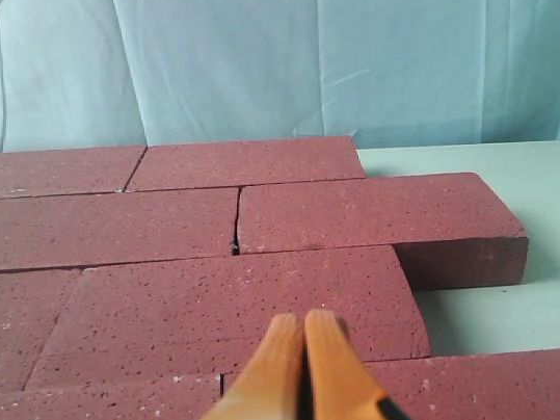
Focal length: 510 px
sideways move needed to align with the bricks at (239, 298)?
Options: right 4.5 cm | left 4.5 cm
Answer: left 4.5 cm
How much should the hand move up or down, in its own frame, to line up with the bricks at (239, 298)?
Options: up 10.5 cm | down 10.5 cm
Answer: down 10.5 cm
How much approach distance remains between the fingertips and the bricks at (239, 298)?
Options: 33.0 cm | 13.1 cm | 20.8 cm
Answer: 20.8 cm
